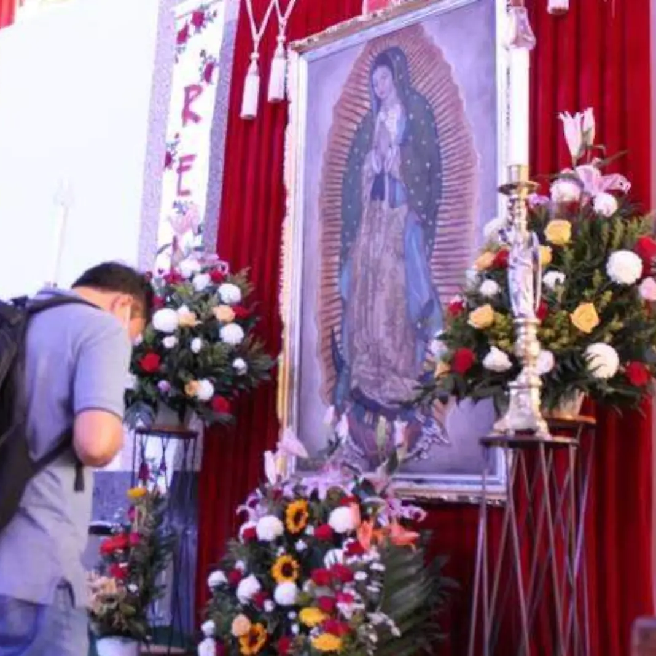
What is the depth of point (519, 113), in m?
3.270
